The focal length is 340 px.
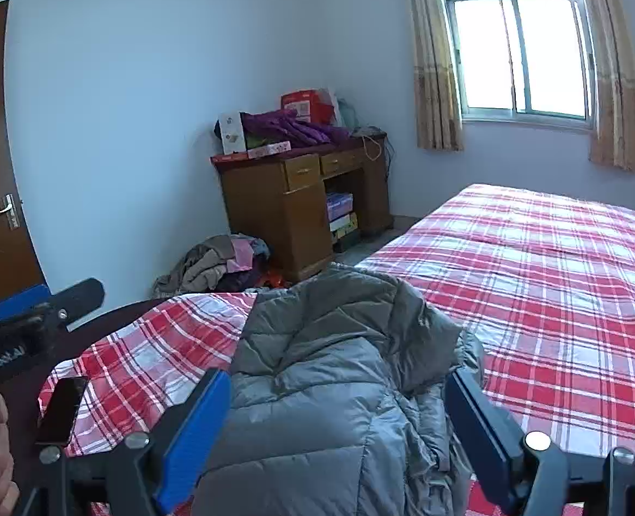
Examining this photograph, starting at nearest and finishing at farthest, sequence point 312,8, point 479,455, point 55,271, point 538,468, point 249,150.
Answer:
1. point 538,468
2. point 479,455
3. point 55,271
4. point 249,150
5. point 312,8

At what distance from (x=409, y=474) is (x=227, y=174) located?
202.2 cm

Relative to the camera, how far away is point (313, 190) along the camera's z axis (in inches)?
75.60

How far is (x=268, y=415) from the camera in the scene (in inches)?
9.96

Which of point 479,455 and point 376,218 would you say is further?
point 376,218

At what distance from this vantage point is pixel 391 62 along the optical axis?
86.10 inches

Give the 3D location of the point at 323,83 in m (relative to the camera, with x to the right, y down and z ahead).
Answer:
(0.037, -1.516, 2.609)

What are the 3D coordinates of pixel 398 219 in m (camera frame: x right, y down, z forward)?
(0.667, -0.322, 2.692)

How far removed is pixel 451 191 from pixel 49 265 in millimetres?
2602

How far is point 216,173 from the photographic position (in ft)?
6.689

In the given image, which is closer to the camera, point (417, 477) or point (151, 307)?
point (417, 477)

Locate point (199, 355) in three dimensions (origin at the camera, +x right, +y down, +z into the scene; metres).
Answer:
(-0.190, 0.152, 0.493)

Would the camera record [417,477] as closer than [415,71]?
Yes

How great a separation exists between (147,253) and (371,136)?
169.4 cm

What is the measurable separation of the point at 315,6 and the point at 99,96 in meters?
1.993

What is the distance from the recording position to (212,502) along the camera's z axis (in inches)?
8.51

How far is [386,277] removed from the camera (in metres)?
0.376

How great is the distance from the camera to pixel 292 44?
226.1 cm

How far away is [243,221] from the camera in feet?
6.813

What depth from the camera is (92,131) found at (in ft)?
4.441

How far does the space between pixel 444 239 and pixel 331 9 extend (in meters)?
2.485

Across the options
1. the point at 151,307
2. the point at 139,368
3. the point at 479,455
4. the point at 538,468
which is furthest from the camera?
the point at 151,307

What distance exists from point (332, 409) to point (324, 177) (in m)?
1.874
